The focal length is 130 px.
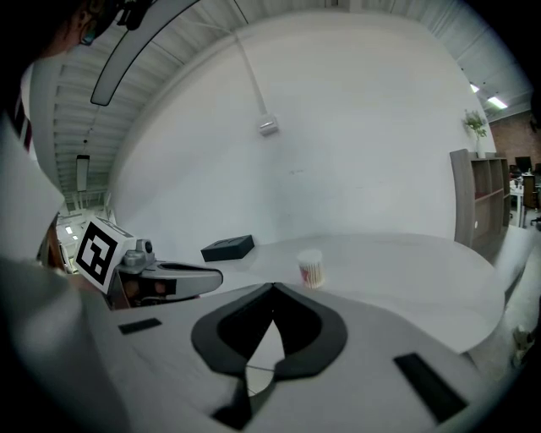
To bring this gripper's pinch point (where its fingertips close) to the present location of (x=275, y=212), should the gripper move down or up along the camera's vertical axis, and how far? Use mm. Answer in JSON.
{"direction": "up", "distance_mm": 79}

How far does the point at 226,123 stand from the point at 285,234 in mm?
681

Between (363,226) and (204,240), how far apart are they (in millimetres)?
911

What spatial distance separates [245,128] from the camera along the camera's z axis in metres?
0.570

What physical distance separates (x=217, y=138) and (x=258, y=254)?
663 millimetres

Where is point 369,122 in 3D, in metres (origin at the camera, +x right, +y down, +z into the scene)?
(0.436, -0.430, 0.407)

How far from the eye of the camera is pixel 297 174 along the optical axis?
0.550 metres

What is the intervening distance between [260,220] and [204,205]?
1.220ft

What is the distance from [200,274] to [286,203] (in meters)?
0.496

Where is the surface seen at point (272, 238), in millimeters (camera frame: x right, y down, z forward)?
(1, 106, 644)

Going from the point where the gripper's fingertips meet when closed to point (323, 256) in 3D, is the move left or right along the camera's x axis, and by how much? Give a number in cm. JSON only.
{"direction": "right", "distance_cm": 17.3}

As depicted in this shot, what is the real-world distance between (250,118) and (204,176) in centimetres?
41.5

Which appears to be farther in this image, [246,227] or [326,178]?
[246,227]

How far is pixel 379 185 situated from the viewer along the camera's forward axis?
45.4cm

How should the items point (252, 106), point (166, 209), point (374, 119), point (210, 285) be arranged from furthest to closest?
1. point (166, 209)
2. point (252, 106)
3. point (374, 119)
4. point (210, 285)

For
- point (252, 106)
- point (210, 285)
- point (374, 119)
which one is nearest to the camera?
point (210, 285)

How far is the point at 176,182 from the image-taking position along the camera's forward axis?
0.767m

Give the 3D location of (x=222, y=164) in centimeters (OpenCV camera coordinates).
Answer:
(-27.1, -29.3, 64.1)

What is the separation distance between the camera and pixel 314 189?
1.782 ft

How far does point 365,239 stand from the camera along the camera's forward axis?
40.7 centimetres

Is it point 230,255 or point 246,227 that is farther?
point 246,227

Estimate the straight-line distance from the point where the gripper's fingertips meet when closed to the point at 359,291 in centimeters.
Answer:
22.6

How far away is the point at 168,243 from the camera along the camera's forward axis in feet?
3.039

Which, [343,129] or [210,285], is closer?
[210,285]

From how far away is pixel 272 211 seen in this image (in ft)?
2.018

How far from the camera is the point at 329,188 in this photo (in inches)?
20.64

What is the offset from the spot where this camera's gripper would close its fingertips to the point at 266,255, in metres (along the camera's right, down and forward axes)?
(-0.016, 0.103, 0.409)
